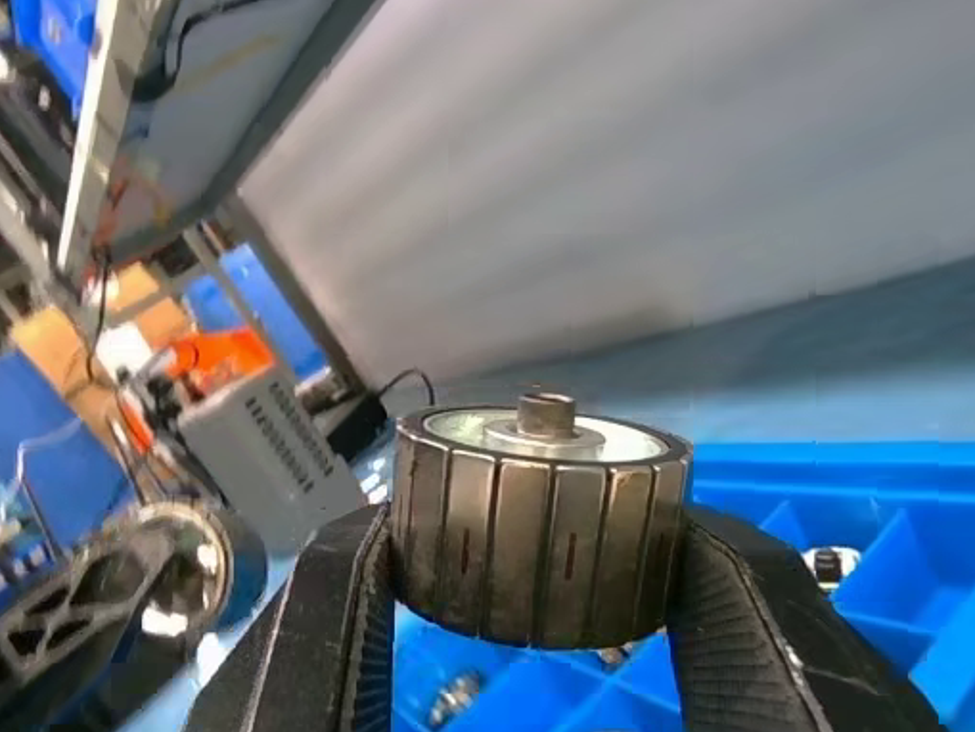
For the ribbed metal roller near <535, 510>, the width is 3 cm.
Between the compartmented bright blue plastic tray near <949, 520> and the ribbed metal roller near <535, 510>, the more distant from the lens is the compartmented bright blue plastic tray.
